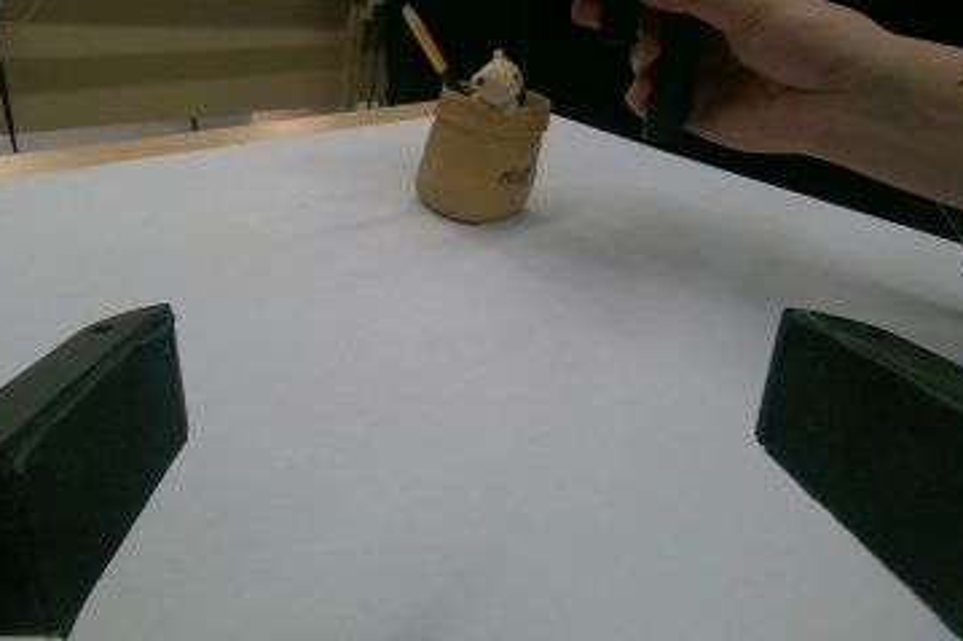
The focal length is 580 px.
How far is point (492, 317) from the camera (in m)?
0.297
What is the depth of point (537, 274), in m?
0.344
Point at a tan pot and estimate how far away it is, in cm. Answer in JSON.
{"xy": [484, 143], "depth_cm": 36.4}
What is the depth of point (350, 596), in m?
0.163
